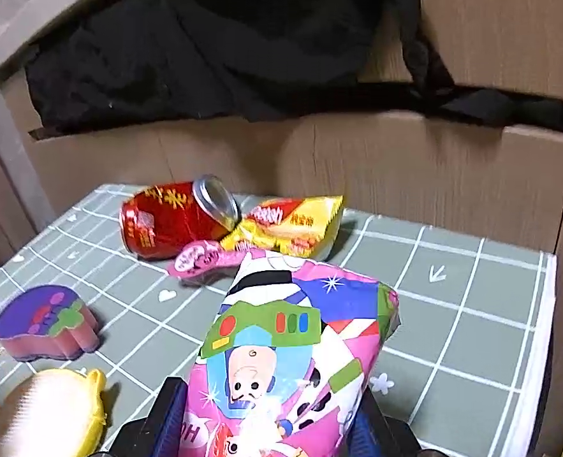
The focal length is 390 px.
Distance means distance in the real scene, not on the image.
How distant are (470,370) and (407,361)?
0.126ft

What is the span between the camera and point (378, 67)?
275 millimetres

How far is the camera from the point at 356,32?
256mm

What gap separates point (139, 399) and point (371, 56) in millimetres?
291

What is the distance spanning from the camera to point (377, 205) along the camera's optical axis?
1.120ft

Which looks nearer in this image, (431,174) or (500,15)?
(500,15)

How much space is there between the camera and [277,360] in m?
0.098

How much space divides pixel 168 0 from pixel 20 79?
18.89 inches

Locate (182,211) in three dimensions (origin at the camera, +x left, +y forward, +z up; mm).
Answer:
(93, 360, 17)

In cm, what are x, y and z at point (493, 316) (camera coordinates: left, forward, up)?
(-13.7, 22.1, -5.2)

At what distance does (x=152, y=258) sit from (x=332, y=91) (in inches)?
8.89

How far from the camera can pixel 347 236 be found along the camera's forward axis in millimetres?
323

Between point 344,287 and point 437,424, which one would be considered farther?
point 437,424

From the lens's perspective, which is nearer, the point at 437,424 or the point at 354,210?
the point at 437,424

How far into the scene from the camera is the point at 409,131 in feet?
0.952

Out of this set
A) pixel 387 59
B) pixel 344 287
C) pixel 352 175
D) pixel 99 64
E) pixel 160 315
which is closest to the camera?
pixel 344 287

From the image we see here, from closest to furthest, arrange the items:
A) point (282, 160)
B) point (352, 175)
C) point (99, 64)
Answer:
point (352, 175) < point (282, 160) < point (99, 64)

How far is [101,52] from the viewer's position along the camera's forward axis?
1.350 feet

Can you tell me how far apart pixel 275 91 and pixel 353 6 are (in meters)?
0.109

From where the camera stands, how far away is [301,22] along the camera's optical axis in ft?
0.909

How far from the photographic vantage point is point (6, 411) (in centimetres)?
20.0

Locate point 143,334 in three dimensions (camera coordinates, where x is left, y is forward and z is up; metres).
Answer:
(0.104, 0.276, -0.079)

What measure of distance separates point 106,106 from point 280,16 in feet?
0.922
